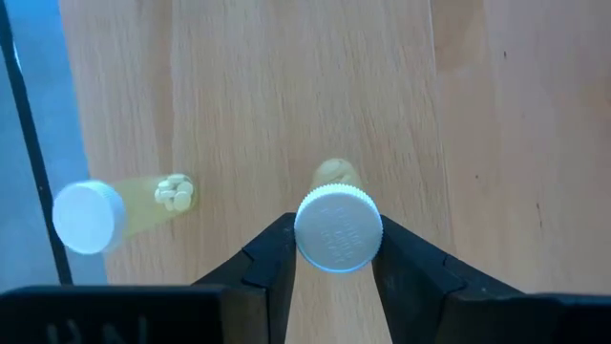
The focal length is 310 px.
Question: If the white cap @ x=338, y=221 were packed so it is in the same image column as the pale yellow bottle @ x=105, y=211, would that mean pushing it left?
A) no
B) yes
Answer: B

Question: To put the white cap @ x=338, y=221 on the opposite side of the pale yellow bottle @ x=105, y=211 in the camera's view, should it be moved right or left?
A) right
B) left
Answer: B

